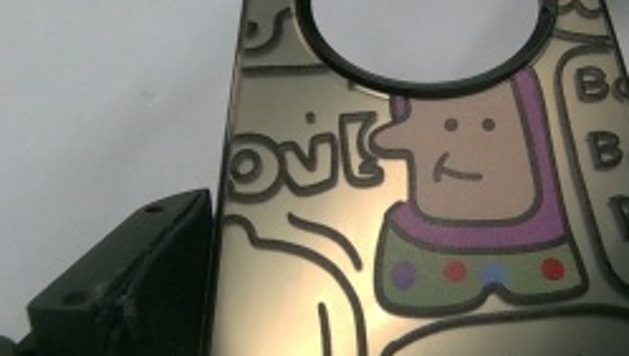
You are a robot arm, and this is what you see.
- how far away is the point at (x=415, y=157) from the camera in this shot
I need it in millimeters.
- 88 millimeters.
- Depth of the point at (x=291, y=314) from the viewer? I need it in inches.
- 3.1 inches.
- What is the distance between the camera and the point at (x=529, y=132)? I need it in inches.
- 3.5 inches.
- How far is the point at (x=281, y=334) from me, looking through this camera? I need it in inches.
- 3.0 inches.
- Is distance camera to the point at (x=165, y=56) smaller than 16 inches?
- Yes.
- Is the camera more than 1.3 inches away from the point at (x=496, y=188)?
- Yes.
